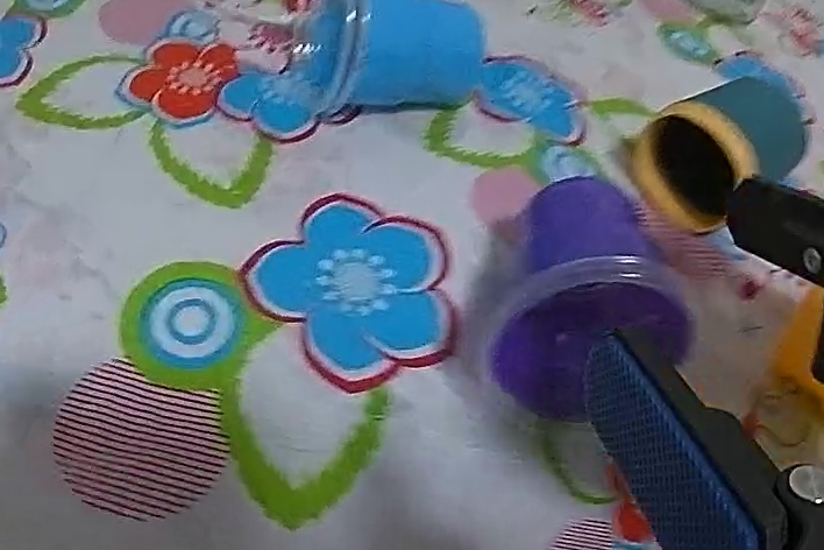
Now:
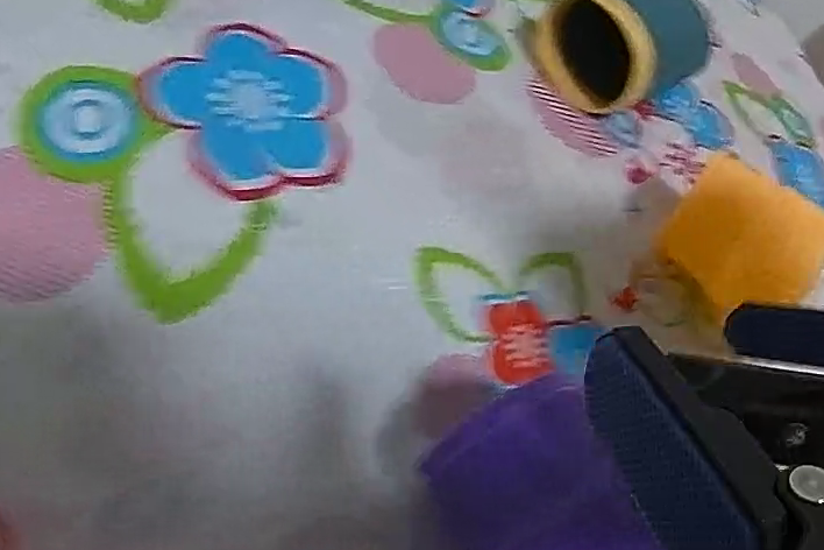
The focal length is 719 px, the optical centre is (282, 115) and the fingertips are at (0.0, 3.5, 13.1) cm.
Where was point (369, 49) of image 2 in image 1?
[469, 203]
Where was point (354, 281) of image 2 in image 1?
[475, 459]
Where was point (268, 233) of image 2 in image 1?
[385, 423]
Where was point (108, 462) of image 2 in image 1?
out of view
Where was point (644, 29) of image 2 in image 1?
[740, 136]
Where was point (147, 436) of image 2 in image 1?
out of view
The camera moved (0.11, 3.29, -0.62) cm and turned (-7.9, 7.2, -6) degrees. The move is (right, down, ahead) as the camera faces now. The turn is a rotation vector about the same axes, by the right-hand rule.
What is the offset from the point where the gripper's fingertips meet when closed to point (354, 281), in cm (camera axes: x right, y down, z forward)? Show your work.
Match in image 1: (475, 459)
Lens distortion: too large to triangulate
Estimated depth ≈ 24.3 cm
Right of the camera = (x - centre x) · depth / focal length = (354 - 282) · 24.3 / 719 = 2.4 cm
Down from the camera = (y - centre y) · depth / focal length = (281 - 115) · 24.3 / 719 = 5.6 cm
Offset = (right, down, depth) - fingertips = (2.4, 5.6, 24.3) - (0.0, 3.5, 13.1) = (2.4, 2.1, 11.2) cm
If I closed now, would that point be between the fingertips? no
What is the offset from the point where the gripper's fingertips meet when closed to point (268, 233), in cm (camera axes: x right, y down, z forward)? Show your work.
Match in image 1: (385, 423)
Lens distortion: too large to triangulate
Estimated depth ≈ 24.8 cm
Right of the camera = (x - centre x) · depth / focal length = (268 - 282) · 24.8 / 719 = -0.5 cm
Down from the camera = (y - centre y) · depth / focal length = (233 - 115) · 24.8 / 719 = 4.1 cm
Offset = (right, down, depth) - fingertips = (-0.5, 4.1, 24.8) - (0.0, 3.5, 13.1) = (-0.5, 0.6, 11.7) cm
If I closed now, would that point be between the fingertips? no
